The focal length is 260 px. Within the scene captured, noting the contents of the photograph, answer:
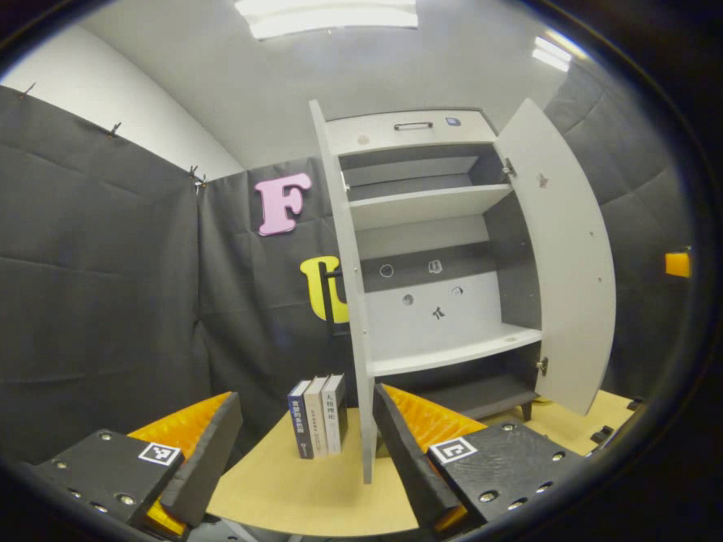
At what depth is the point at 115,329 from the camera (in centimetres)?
67.7

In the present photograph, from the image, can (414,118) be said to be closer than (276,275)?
Yes

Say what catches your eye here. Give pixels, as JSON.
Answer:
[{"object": "table", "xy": [289, 490]}]

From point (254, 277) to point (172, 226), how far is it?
21.38 inches

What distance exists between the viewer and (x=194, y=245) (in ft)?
3.271

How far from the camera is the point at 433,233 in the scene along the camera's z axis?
74.6 centimetres

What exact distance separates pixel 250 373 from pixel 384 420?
1010mm

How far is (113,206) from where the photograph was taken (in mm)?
730

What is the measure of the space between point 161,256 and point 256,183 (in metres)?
0.624

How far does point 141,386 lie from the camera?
28.35 inches

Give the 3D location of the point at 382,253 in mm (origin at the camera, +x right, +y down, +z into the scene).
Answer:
(61, -53, 724)

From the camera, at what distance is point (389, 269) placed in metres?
0.719

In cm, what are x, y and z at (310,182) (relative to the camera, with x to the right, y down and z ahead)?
(-21.3, -45.0, 108.1)

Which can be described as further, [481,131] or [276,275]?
[276,275]

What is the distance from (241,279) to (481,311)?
3.062ft

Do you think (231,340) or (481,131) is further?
(231,340)

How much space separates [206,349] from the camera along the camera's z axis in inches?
37.80

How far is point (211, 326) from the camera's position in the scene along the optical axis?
968 mm
